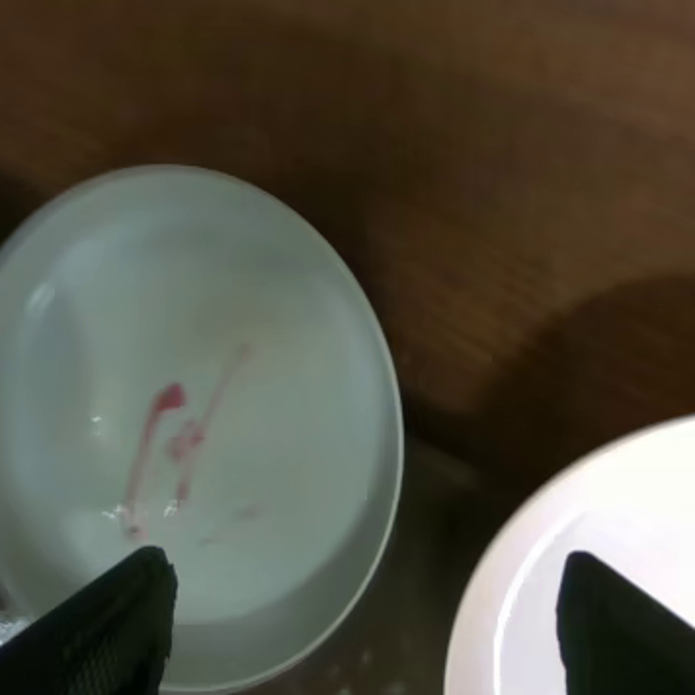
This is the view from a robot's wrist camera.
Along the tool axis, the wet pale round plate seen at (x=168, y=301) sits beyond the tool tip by 0.158 m.
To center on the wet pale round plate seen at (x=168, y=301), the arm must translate left.
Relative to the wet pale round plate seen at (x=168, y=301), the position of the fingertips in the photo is lower.
